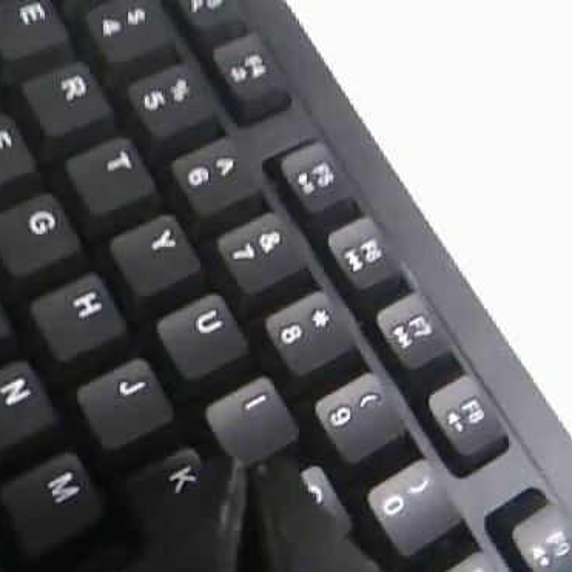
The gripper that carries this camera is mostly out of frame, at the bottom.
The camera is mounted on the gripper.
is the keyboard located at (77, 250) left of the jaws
yes
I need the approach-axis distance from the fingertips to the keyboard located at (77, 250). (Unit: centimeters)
4.5
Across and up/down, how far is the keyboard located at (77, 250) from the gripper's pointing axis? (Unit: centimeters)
3.2 to the left, 3.8 up
